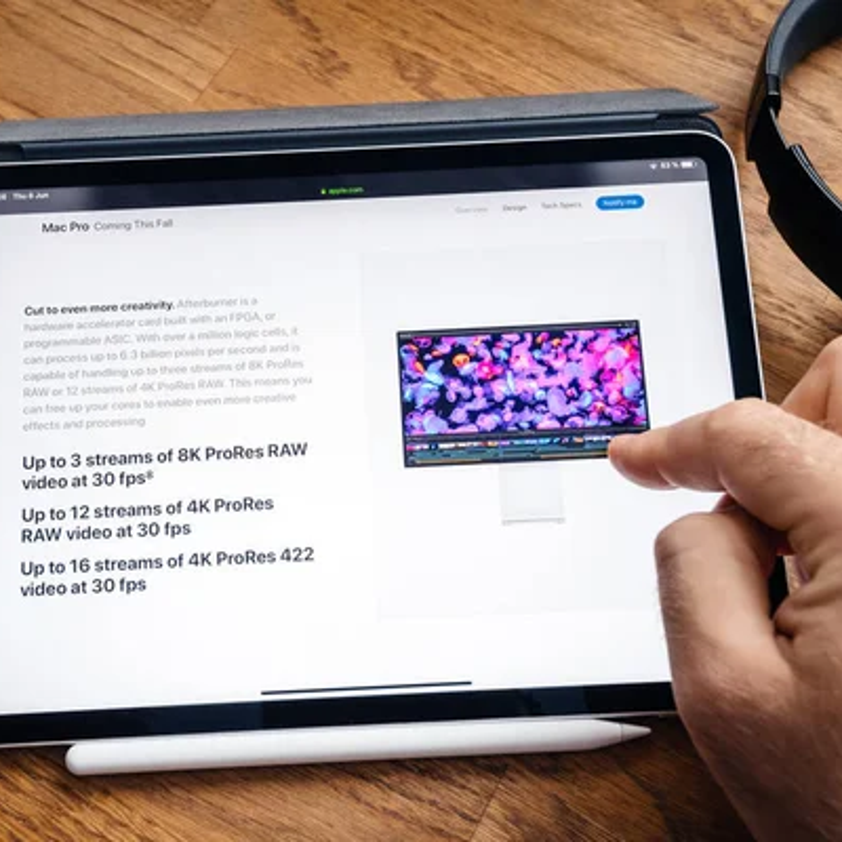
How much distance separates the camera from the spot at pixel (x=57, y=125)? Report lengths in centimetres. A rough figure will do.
Roughly 48 cm from the viewpoint.
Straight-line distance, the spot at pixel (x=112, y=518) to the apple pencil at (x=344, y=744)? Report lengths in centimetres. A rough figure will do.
Straight line: 9 cm.
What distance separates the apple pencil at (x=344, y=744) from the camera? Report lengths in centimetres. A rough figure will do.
45 cm from the camera.
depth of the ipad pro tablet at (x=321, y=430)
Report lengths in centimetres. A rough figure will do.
Roughly 46 cm from the viewpoint.
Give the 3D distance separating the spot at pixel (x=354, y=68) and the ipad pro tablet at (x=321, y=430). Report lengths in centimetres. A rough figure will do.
Roughly 12 cm.
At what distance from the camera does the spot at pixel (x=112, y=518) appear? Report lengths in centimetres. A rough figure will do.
About 46 cm.
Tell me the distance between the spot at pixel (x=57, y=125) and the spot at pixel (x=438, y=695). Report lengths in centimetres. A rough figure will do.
Straight line: 21 cm.
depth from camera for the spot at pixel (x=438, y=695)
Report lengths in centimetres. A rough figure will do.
Around 45 cm.
